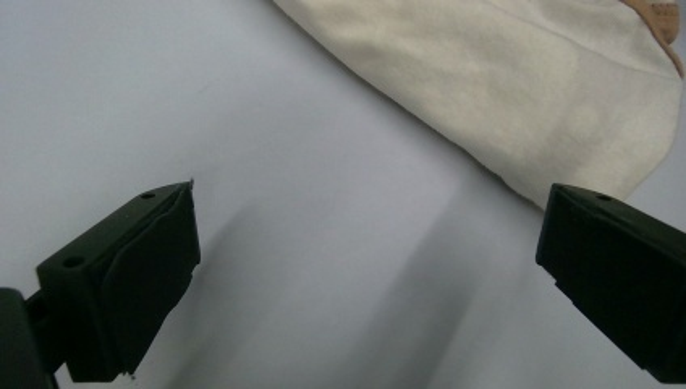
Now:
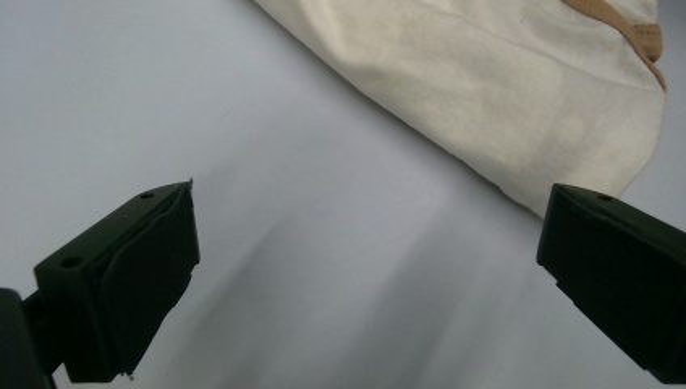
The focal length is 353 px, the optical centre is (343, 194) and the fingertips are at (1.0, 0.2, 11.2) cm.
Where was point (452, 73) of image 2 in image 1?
[455, 53]
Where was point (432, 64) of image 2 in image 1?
[434, 41]
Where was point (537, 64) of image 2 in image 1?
[551, 44]
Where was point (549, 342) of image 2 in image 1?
[550, 341]
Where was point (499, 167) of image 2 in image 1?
[503, 158]
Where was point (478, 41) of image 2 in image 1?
[486, 16]
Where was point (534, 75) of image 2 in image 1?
[547, 57]
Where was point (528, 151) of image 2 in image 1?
[536, 142]
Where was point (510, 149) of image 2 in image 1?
[516, 139]
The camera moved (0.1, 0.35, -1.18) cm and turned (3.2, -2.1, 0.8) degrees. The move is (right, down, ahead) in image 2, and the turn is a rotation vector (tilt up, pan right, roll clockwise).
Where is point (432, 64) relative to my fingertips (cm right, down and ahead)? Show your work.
In image 1: (434, 41)
Lens distortion: small
Without the rotation = (434, 41) rotated by (-3.2, 2.1, -0.8) degrees = (444, 61)
Parallax in x = 444 - 432 = 12 px
Pixels from centre = 444 - 343 = 101 px
Depth = (focal length * move right - pixels from centre * move ahead) / parallax = (353 * 0.1 - 101 * (-1.18)) / 12 = (35.3 - (-119.18)) / 12 = 154.48 / 12 = 12.9 cm
Right of the camera = (x - centre x) * depth / focal length = (432 - 343) * 12.9 / 353 = 3.3 cm
Down from the camera = (y - centre y) * depth / focal length = (64 - 194) * 12.9 / 353 = -4.8 cm
From the fingertips = (right, down, depth) - fingertips = (3.3, -4.8, 12.9) - (1.0, 0.2, 11.2) = (2.3, -5.0, 1.7) cm
Between the fingers? no
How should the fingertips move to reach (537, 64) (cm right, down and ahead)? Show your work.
In image 1: (551, 44)
Lens distortion: small
Without the rotation = (551, 44) rotated by (-3.2, 2.1, -0.8) degrees = (562, 61)
Parallax in x = 562 - 537 = 25 px
Pixels from centre = 562 - 343 = 219 px
Depth = (focal length * move right - pixels from centre * move ahead) / parallax = (353 * 0.1 - 219 * (-1.18)) / 25 = (35.3 - (-258.42)) / 25 = 293.72 / 25 = 11.7 cm
Right of the camera = (x - centre x) * depth / focal length = (537 - 343) * 11.7 / 353 = 6.4 cm
Down from the camera = (y - centre y) * depth / focal length = (64 - 194) * 11.7 / 353 = -4.3 cm
From the fingertips = (right, down, depth) - fingertips = (6.4, -4.3, 11.7) - (1.0, 0.2, 11.2) = (5.4, -4.5, 0.5) cm
Between the fingers? no
